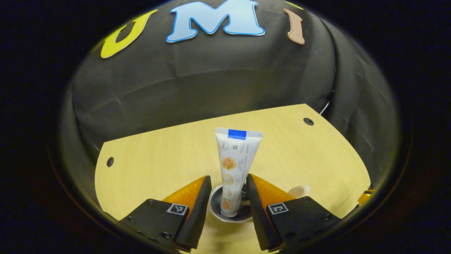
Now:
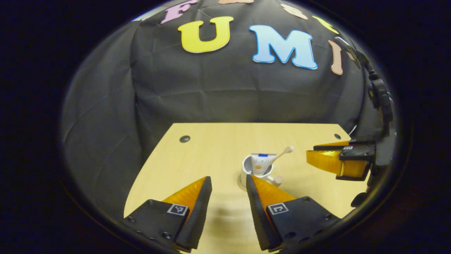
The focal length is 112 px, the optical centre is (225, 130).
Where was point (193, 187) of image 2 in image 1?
on the gripper
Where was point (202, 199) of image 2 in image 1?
on the gripper
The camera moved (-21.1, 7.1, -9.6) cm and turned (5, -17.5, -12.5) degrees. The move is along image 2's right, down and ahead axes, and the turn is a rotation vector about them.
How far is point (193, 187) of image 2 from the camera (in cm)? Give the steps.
In image 1: it moves with the camera, so can't triangulate
Depth ≈ 10.9 cm
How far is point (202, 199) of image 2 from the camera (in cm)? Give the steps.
In image 1: it moves with the camera, so can't triangulate
Depth ≈ 8.7 cm
